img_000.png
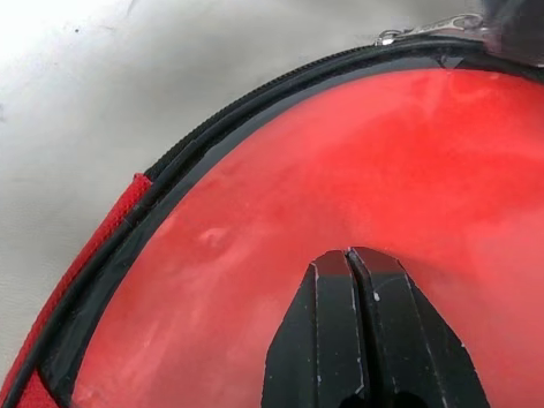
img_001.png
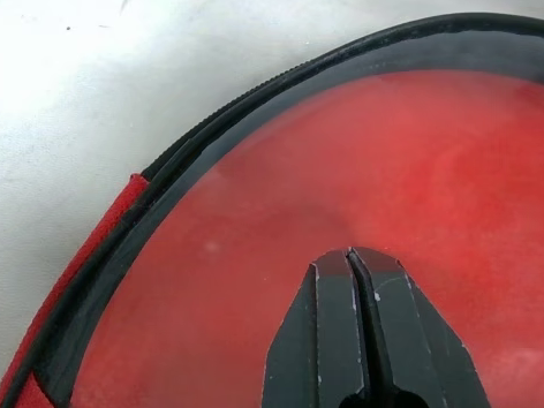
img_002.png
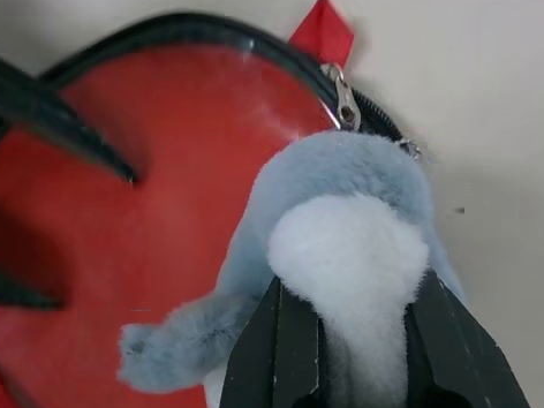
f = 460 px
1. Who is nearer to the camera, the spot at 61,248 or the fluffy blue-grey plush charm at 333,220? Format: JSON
{"answer": "fluffy blue-grey plush charm at 333,220"}
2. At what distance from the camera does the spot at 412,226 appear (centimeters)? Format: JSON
{"answer_cm": 7.5}
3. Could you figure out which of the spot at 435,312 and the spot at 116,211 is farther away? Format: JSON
{"answer": "spot at 116,211"}
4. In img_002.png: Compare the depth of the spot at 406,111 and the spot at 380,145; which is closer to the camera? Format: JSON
{"answer": "spot at 380,145"}
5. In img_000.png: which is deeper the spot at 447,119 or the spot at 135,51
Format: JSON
{"answer": "spot at 135,51"}
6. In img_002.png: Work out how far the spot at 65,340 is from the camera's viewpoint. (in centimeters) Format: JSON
{"answer_cm": 16.2}
